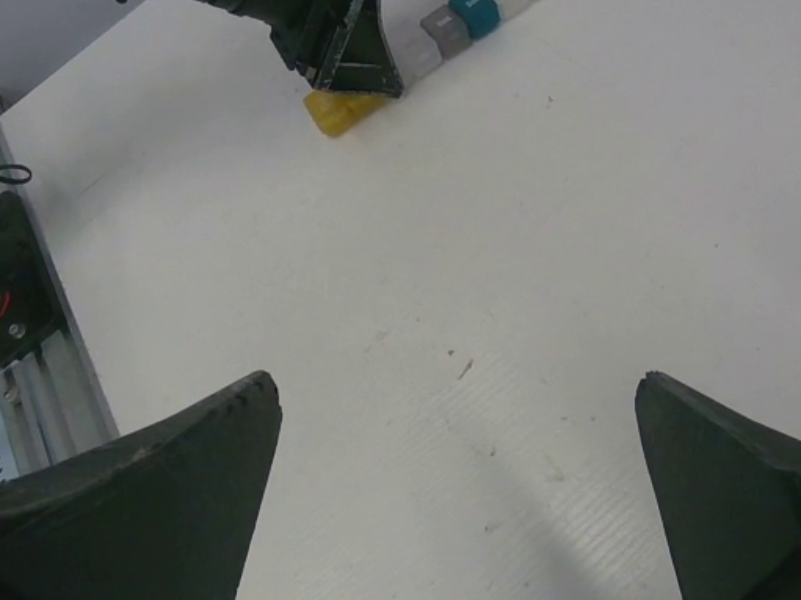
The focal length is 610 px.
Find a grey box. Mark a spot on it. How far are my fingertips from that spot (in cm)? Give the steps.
Where the fingertips would meet: pixel (458, 385), depth ≈ 14.9 cm
Grey box: pixel (447, 27), depth ≈ 49.6 cm
Ahead = object depth - fingertip depth = 49.6 - 14.9 = 34.7 cm
Right of the fingertips ≈ -1.3 cm
Down from the fingertips ≈ -25.1 cm
Total distance = sqrt(ahead^2 + right^2 + down^2) = sqrt(34.7^2 + (-1.3)^2 + (-25.1)^2) = 42.8 cm
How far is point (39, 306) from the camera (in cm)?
52.5
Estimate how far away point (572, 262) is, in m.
0.400
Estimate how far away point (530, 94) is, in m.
0.467
